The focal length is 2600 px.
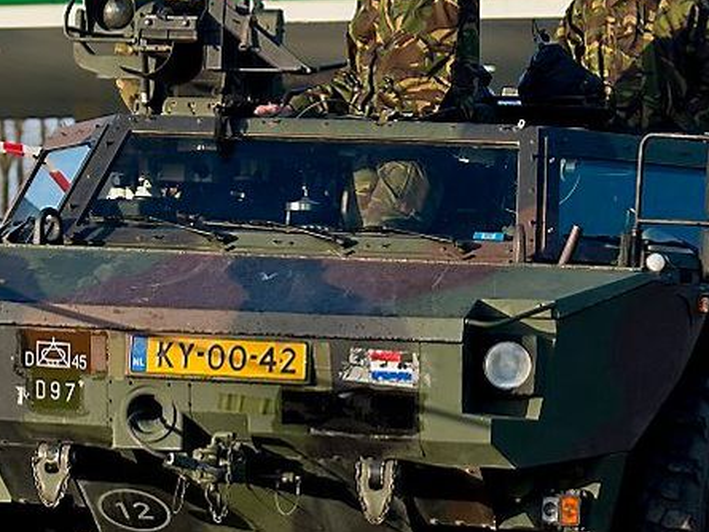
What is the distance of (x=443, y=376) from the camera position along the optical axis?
7.23m

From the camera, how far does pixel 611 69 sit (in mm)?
10241

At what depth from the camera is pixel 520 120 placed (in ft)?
29.3

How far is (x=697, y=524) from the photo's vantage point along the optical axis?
779cm

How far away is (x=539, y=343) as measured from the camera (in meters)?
7.28

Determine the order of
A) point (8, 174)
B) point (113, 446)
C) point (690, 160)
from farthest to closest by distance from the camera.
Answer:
point (8, 174) → point (690, 160) → point (113, 446)

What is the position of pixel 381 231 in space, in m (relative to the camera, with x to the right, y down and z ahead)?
(0.09, -0.11, 8.25)

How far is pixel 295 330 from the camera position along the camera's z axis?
7293mm

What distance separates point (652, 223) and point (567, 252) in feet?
0.89

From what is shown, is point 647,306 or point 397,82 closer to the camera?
point 647,306

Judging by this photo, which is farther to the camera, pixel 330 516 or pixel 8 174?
pixel 8 174

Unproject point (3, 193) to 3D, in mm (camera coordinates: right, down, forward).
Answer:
(-7103, -1476, 53323)

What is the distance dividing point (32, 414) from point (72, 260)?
0.59m

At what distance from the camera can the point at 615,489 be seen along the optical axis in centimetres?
765

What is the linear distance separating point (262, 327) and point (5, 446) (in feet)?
3.21

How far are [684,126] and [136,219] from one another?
252cm

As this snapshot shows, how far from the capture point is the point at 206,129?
875cm

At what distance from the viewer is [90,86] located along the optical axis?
102 ft

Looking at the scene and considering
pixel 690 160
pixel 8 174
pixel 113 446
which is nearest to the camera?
pixel 113 446

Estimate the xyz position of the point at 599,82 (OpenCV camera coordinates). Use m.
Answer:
(0.88, -0.66, 9.35)

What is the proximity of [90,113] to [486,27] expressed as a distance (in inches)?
397

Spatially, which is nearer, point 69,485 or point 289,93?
point 69,485

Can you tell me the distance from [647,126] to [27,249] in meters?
2.77
